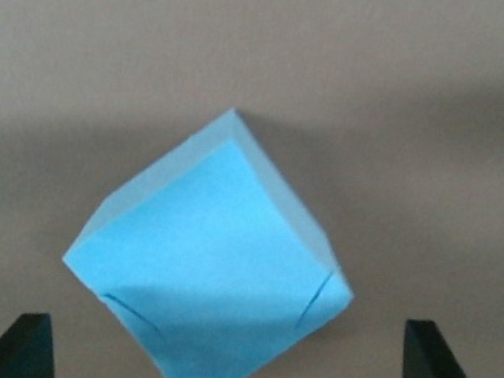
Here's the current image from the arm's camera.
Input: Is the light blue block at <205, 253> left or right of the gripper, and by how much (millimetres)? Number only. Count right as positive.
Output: -6
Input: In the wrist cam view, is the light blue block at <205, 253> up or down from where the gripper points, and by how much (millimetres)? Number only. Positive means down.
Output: -28
